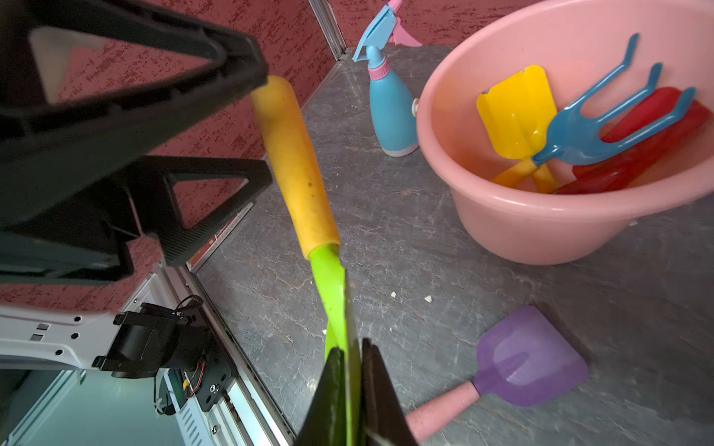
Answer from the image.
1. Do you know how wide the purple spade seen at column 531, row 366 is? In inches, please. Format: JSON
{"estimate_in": 3.5}
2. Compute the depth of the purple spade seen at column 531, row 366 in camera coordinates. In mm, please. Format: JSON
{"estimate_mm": 254}
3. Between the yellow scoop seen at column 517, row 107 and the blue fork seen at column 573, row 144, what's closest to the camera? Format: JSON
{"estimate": "blue fork"}
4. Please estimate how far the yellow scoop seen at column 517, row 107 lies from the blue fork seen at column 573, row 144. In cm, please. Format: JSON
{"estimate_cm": 7.1}
